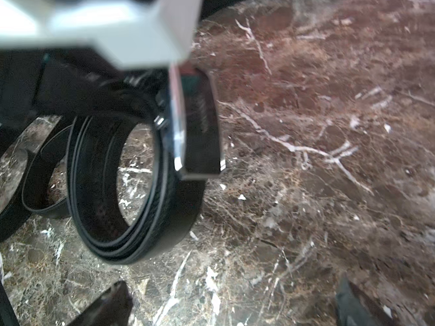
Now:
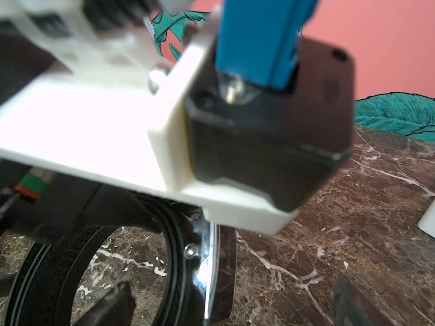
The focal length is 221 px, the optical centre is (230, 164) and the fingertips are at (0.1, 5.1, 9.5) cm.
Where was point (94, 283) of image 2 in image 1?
[131, 196]
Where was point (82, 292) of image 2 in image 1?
[123, 204]
